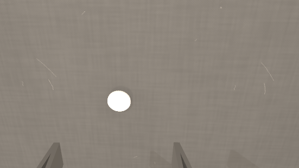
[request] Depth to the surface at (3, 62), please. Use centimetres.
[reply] 19.1
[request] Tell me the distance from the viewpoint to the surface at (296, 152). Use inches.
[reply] 9.0
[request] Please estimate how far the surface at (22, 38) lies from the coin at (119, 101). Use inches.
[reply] 3.2
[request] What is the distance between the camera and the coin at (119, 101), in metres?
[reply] 0.204
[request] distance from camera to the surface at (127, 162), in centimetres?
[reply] 23.7
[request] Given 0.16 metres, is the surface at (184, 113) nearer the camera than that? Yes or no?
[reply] No.
